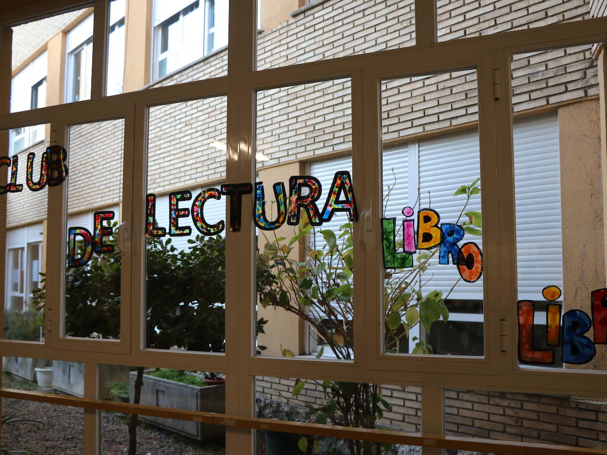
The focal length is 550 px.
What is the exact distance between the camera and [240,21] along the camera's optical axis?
3.04 metres

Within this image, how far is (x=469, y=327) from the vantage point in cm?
245

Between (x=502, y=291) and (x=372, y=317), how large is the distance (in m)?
0.61

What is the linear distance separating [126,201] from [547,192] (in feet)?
7.48

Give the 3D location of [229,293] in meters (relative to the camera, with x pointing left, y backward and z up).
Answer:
(0.39, -2.92, -0.35)

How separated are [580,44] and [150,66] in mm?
2348

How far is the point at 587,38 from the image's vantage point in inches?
91.2

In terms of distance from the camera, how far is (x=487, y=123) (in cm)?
245

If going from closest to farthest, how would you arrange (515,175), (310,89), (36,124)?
(515,175) < (310,89) < (36,124)

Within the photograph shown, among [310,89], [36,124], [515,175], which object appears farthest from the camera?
[36,124]

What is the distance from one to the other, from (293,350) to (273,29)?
1.73m

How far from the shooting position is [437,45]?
258 cm

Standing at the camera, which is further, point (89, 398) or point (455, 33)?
point (89, 398)

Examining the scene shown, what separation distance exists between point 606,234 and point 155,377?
2.43 m

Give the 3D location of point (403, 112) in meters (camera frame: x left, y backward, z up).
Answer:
(-0.48, -2.63, 0.56)

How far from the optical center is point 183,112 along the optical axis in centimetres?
319

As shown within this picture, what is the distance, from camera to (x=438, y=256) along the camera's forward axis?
250 centimetres

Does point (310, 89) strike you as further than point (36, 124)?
No

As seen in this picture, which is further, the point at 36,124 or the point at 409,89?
the point at 36,124

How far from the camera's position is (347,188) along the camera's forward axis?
2683 millimetres

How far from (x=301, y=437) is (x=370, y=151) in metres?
1.46

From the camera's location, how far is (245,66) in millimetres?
3002

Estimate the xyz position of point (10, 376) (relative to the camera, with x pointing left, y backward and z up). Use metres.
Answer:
(1.93, -3.61, -0.99)
